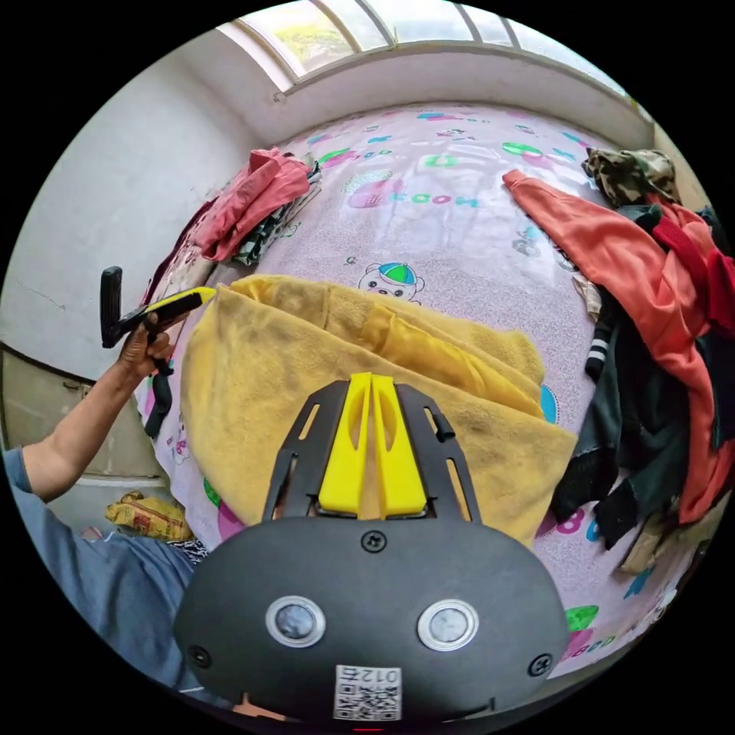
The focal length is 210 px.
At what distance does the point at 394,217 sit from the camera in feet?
1.534

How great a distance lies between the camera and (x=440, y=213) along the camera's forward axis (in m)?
0.426

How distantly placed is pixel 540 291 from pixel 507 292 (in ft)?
0.234

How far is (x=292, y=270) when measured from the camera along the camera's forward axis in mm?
531

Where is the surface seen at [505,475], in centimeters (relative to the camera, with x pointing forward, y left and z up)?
(19.3, -15.1, -11.2)

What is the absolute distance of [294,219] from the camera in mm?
625

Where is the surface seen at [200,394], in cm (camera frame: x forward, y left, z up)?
(36.4, 35.1, -4.2)

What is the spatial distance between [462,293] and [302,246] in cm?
46.9

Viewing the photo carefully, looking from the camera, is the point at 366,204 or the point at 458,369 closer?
the point at 458,369

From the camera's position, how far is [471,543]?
4.2cm

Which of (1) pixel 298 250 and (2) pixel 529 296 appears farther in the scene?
(1) pixel 298 250

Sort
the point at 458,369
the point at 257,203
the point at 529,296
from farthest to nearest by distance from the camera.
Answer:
the point at 257,203
the point at 529,296
the point at 458,369

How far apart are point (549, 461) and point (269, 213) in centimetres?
86.9

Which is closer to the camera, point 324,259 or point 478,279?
point 478,279

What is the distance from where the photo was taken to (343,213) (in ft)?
1.765

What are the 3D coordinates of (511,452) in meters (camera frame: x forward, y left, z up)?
(0.196, -0.156, -0.086)

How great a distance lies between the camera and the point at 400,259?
1.395 feet

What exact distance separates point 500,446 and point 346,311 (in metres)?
0.250

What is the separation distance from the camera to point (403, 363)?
0.833 feet

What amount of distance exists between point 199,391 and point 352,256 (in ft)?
1.507

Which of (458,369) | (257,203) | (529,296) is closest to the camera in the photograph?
(458,369)

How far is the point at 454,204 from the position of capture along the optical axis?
0.421 metres

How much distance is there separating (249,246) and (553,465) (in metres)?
0.866
